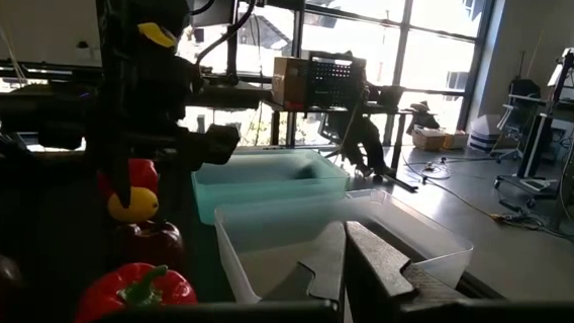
1. If you set aside whichever of the yellow lemon and the red pepper located at (141, 285) is farther from the camera, is the yellow lemon what remains?
no
2. If you ran a tape measure from the lens to each object, which of the yellow lemon or the red pepper located at (141, 285) would give the larger reading?
the yellow lemon
3. If a printer prints this photo starting from its bottom edge, which of the red pepper located at (141, 285) or the yellow lemon gets printed first?
the red pepper
